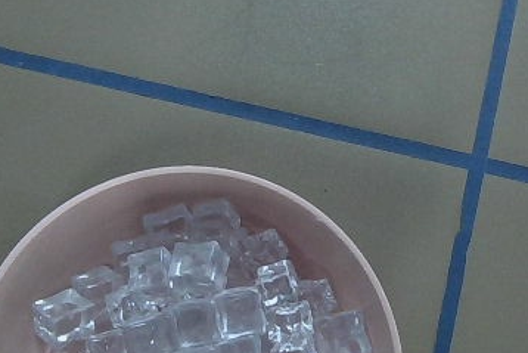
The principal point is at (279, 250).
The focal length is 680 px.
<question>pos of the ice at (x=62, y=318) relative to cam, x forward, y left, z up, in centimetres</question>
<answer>(35.9, 11.4, -3.6)</answer>
